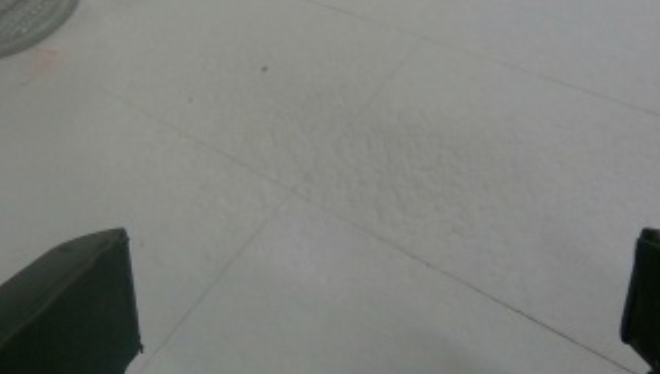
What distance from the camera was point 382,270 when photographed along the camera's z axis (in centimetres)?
15.8

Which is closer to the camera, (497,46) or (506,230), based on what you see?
(506,230)

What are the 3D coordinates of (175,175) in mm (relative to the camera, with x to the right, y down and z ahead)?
(-59, -4, 190)

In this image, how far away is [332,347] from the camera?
14.5 cm

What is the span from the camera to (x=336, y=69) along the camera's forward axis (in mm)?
213

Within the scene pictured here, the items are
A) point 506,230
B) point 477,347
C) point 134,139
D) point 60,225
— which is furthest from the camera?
point 134,139

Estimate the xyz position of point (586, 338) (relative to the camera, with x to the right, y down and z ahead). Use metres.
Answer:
(0.074, 0.044, 0.138)

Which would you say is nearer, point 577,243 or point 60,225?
point 577,243

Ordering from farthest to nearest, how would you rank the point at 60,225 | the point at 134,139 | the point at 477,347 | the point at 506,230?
the point at 134,139, the point at 60,225, the point at 506,230, the point at 477,347

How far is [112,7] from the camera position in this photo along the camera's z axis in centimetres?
26.0

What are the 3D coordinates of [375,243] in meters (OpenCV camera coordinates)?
(0.015, 0.019, 0.164)

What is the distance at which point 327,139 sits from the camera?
191 mm

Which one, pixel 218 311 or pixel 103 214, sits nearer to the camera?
pixel 218 311

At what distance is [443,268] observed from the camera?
0.510 ft

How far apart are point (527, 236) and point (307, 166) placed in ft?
0.264

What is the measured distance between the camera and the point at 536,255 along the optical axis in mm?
155

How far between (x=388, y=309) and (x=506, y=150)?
0.244 feet

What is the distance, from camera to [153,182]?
190 mm

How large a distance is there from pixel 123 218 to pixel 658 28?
0.747ft

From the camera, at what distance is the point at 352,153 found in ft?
0.611

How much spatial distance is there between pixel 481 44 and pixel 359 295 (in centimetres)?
12.4

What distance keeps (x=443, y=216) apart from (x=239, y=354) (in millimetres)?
80
